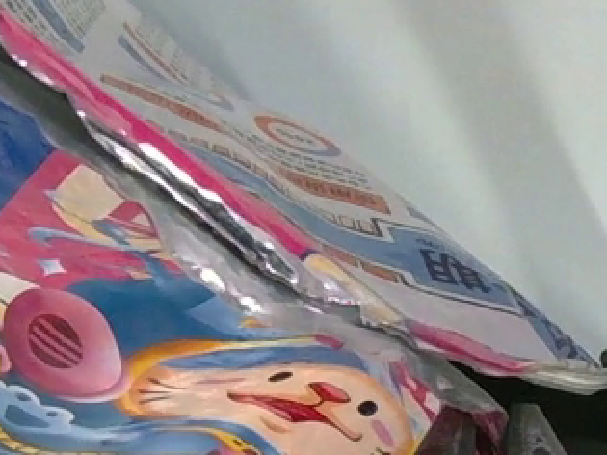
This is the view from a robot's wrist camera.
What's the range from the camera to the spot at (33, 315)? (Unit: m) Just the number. 0.203
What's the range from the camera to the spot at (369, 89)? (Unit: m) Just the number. 0.472
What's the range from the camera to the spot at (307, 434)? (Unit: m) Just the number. 0.215
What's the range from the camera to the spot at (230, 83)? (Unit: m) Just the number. 0.439
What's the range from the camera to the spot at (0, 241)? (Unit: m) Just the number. 0.192
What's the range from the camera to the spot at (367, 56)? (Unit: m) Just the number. 0.474
